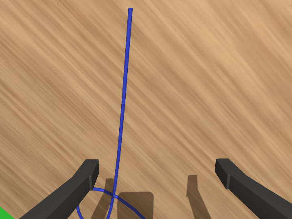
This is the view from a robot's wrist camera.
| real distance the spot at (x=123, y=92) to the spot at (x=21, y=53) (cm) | 11.5 |
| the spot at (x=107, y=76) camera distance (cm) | 19.8 |
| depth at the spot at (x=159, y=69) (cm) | 18.6 |
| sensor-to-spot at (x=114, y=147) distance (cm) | 22.5 |
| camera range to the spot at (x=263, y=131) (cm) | 18.7 |
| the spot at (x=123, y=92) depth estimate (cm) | 19.7 |
